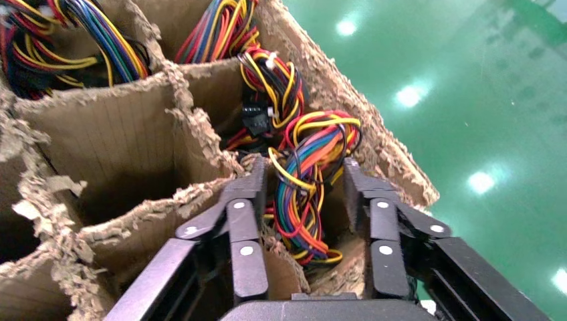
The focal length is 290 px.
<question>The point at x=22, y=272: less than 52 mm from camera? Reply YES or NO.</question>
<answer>NO.</answer>
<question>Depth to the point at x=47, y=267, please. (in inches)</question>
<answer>Around 5.2 in.</answer>
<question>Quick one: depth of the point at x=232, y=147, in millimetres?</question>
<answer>Around 244 mm.</answer>
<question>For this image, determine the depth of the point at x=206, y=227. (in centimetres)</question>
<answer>Around 9.3 cm.</answer>
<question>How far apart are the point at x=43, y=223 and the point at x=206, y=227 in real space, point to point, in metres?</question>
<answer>Around 0.100 m.</answer>
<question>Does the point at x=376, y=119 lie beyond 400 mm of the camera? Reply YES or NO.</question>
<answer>NO.</answer>
